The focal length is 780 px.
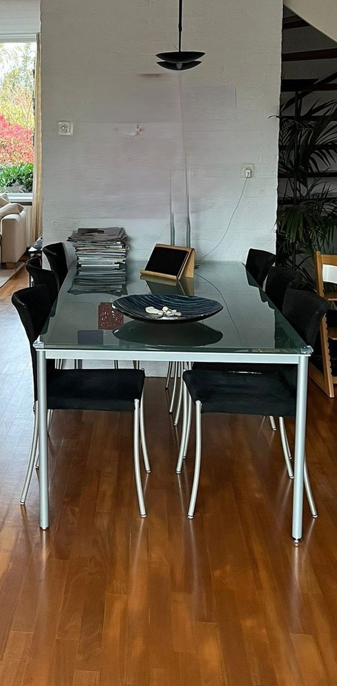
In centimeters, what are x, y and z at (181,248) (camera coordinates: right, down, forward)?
(7, -51, 419)

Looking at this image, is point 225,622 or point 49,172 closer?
point 225,622

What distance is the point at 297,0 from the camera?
459cm

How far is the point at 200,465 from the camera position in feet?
10.4

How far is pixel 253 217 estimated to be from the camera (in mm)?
4793

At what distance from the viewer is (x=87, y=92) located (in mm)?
4629

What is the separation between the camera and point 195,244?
4816 mm

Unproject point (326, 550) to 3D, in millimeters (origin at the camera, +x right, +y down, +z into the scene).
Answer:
(566, 745, 2805)

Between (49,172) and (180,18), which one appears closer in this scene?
(180,18)

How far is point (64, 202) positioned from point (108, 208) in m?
0.27

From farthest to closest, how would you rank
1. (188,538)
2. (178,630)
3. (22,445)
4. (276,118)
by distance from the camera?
(276,118) > (22,445) > (188,538) > (178,630)

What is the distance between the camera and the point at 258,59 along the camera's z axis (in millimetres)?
4566

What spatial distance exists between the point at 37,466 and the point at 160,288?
104 centimetres

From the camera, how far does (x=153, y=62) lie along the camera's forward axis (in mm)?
4594

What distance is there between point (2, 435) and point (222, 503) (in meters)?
1.26

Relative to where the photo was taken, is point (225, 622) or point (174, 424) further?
point (174, 424)

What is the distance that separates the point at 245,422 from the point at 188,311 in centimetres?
110

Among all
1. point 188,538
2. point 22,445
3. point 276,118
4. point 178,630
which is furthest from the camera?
point 276,118

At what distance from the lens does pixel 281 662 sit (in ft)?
7.15

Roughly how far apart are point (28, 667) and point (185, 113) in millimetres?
3409

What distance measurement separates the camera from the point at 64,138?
4.69 meters

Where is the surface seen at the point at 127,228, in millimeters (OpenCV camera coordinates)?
(-254, -702, 4812)

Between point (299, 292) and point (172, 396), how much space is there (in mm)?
1449
